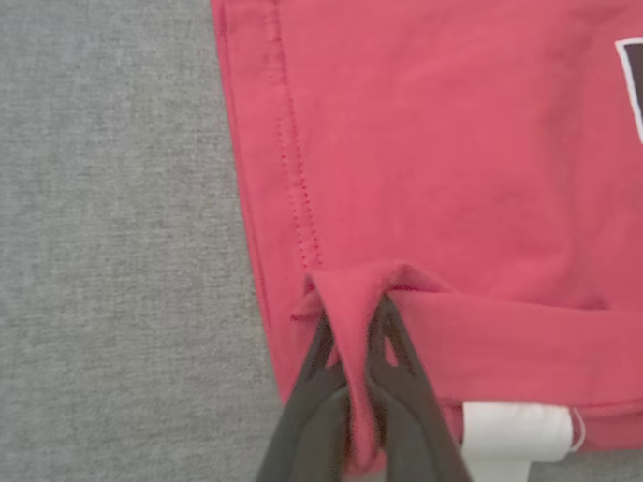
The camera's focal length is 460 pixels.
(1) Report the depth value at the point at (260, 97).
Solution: 5.6 inches.
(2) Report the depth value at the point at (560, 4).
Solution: 6.3 inches.
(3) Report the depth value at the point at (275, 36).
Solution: 5.8 inches.
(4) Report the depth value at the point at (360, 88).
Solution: 5.7 inches.
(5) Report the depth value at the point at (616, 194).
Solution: 5.7 inches.
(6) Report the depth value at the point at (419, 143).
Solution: 5.5 inches.
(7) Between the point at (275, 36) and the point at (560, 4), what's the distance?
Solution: 4.1 inches.
